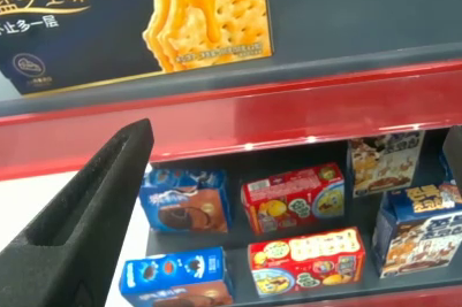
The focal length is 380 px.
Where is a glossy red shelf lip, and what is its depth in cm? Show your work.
Position in the image: (461, 91)
Edge pixels: (266, 85), (274, 146)
Apparent span = sqrt((274 - 266)^2 + (146 - 85)^2) = 62 px
Real span: about 3.9 cm
Depth = focal length * real span / apparent span = 380 * 3.9 / 62 = 23.9 cm
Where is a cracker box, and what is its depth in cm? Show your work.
Position in the image: (303, 262)
Edge pixels: (253, 271), (364, 253)
Apparent span = sqrt((364 - 253)^2 + (271 - 253)^2) = 112 px
Real span: about 13.9 cm
Depth = focal length * real span / apparent span = 380 * 13.9 / 112 = 47.2 cm
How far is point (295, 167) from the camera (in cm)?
57.5
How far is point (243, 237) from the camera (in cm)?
57.3
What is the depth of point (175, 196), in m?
0.535
